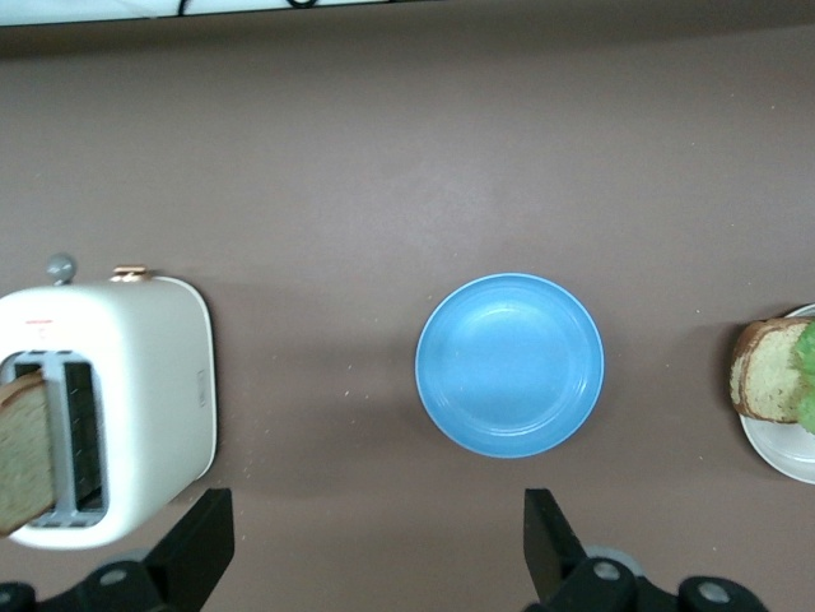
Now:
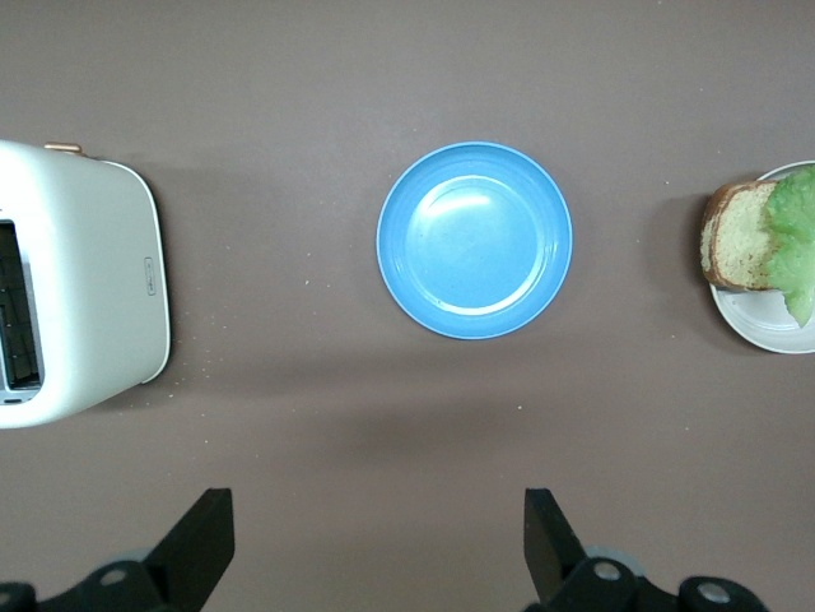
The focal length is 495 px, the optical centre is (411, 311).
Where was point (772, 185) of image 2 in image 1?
[802, 325]
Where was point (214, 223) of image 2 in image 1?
[262, 334]
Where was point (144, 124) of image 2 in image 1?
[203, 241]
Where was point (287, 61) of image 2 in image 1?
[338, 189]
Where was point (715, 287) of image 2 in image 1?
[744, 417]
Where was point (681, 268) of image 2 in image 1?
[711, 393]
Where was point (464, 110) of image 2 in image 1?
[502, 238]
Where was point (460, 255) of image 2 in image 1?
[494, 375]
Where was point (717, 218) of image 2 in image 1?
[747, 357]
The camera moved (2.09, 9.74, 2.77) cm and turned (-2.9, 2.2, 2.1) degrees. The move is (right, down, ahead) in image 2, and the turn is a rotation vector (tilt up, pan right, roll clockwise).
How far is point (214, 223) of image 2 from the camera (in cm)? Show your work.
Same point in image 1: (262, 334)
Lens distortion: small
With the camera's turn undone = (262, 334) rotated by (2.9, -2.2, -2.1) degrees = (242, 315)
Disparity in y = 315 - 223 = 92 px
Pixels from centre = 315 - 311 = 4 px
Depth = (focal length * move down - pixels from centre * move ahead) / disparity = (495 * 9.74 - 4 * 2.77) / 92 = (4821.3 - 11.08) / 92 = 4810.22 / 92 = 52.3 cm
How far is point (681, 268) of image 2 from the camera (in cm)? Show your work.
Same point in image 1: (711, 393)
Lens distortion: small
With the camera's turn undone = (711, 393) rotated by (2.9, -2.2, -2.1) degrees = (686, 356)
Disparity in y = 356 - 268 = 88 px
Pixels from centre = 356 - 311 = 45 px
Depth = (focal length * move down - pixels from centre * move ahead) / disparity = (495 * 9.74 - 45 * 2.77) / 88 = (4821.3 - 124.65) / 88 = 4696.65 / 88 = 53.4 cm
